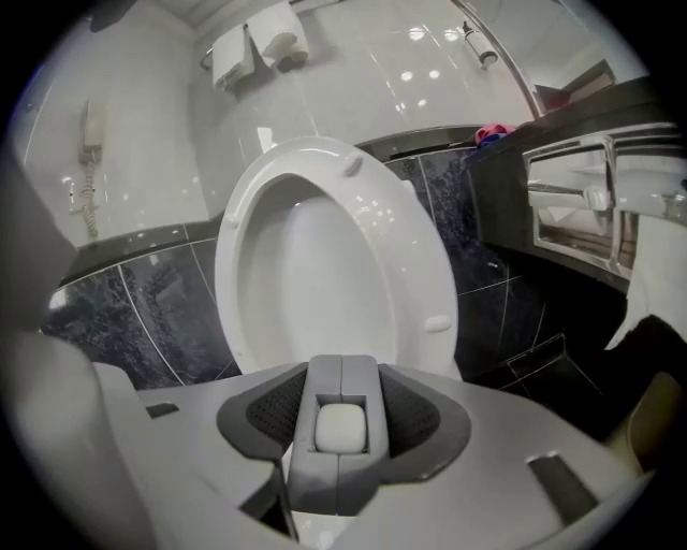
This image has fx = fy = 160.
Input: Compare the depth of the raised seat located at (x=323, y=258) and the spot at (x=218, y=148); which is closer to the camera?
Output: The raised seat located at (x=323, y=258).
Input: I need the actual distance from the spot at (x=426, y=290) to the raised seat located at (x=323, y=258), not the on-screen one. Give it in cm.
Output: Approx. 13.7 cm.
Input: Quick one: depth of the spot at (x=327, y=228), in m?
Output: Approx. 0.208 m.
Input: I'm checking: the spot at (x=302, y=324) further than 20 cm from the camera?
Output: Yep.
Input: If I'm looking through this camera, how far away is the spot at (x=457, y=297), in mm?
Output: Approx. 425 mm.
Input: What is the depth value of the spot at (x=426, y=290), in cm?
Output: Approx. 15.8 cm.
